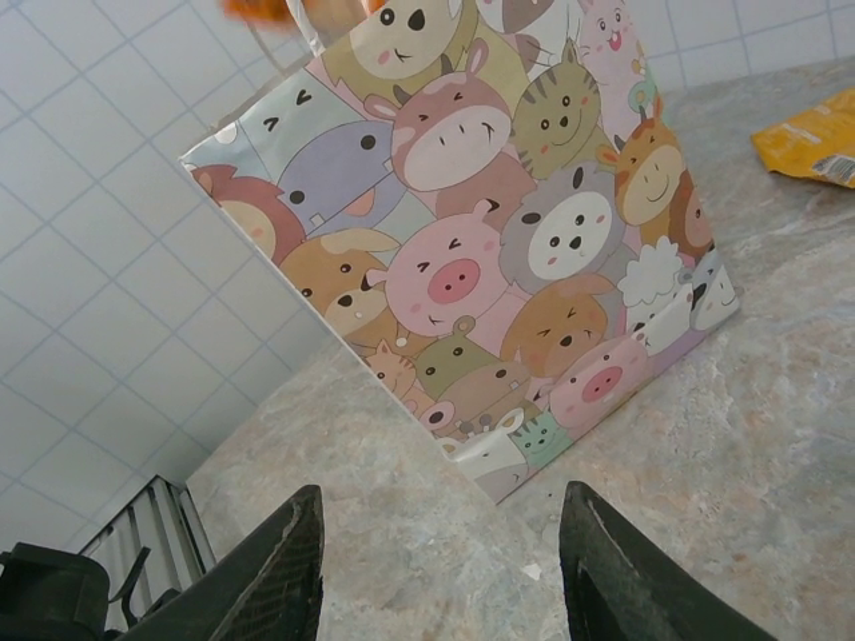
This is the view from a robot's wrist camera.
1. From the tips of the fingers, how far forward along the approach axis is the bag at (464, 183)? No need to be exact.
approx. 16 cm
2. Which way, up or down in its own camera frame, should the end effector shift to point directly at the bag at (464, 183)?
up
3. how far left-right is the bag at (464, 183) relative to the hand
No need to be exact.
1 cm right
